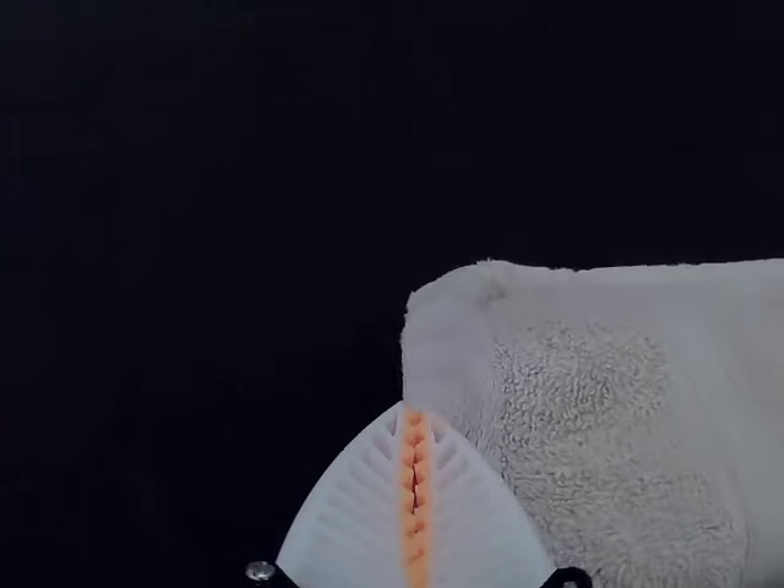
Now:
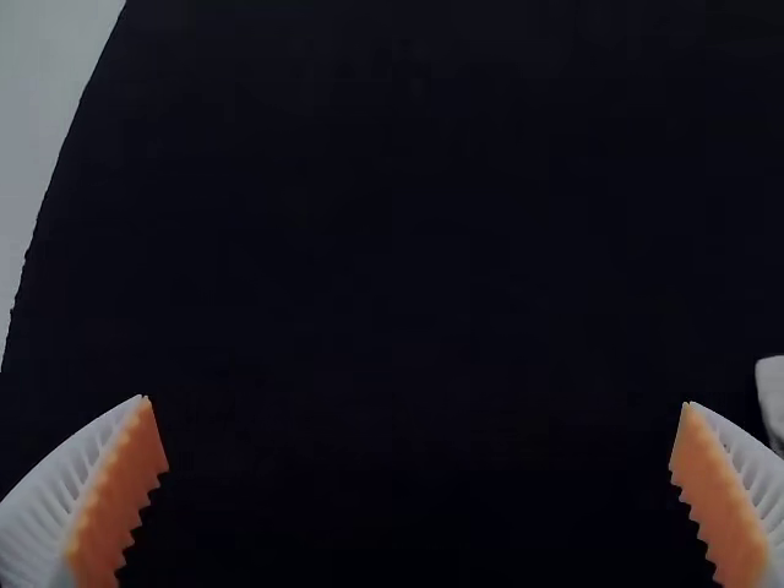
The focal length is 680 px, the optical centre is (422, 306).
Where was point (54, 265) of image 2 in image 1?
out of view
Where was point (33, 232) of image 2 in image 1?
out of view
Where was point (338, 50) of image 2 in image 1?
out of view
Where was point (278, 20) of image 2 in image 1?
out of view
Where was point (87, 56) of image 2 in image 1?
out of view
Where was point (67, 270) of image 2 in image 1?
out of view
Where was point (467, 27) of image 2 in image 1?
out of view
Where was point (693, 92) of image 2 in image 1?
out of view
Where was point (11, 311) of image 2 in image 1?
out of view
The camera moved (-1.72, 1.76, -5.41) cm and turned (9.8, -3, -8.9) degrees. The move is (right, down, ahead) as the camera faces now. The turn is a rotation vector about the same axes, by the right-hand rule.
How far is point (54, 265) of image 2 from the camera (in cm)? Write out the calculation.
Match in image 1: out of view, so can't triangulate
Estimated depth ≈ 28.7 cm
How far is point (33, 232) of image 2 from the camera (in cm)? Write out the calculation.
Match in image 1: out of view, so can't triangulate
Estimated depth ≈ 30.0 cm
